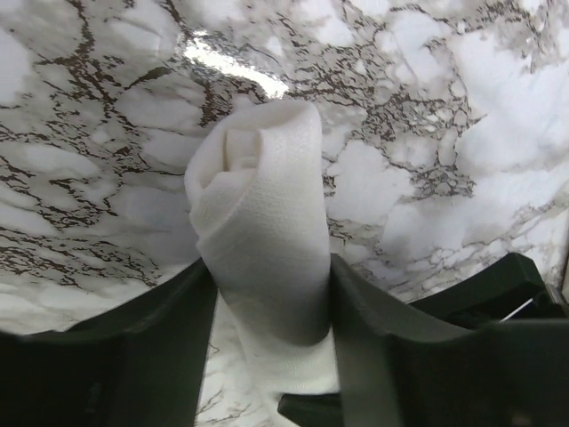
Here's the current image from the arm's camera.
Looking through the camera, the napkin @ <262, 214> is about 10.9 centimetres away.
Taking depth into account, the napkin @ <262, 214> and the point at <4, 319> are 10.3 centimetres apart.
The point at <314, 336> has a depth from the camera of 14.4 centimetres.
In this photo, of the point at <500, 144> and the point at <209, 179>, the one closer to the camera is the point at <209, 179>.
